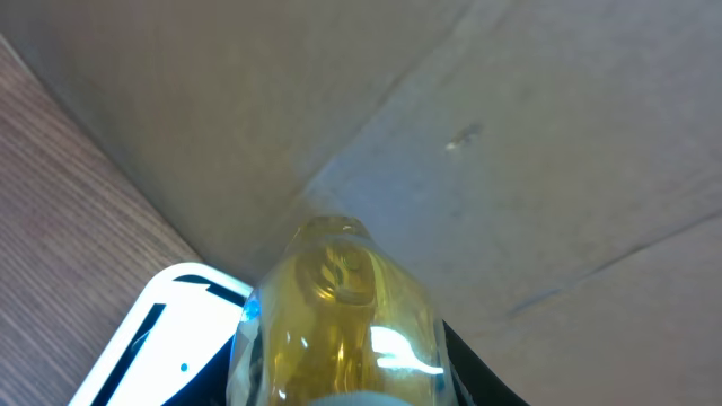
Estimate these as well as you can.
[request] Who's farther from the camera here, the spot at pixel 221,118 or the spot at pixel 613,193?
[reply] the spot at pixel 221,118
[request] does the camera sit more than 10cm from the spot at pixel 141,281
Reply YES or NO.
[reply] YES
[request] Compare the spot at pixel 687,315 with the spot at pixel 254,90: which one is closer to the camera?
[reply] the spot at pixel 687,315
[request] Find the depth of the spot at pixel 489,320. Give it in cm.
[reply] 22.8cm
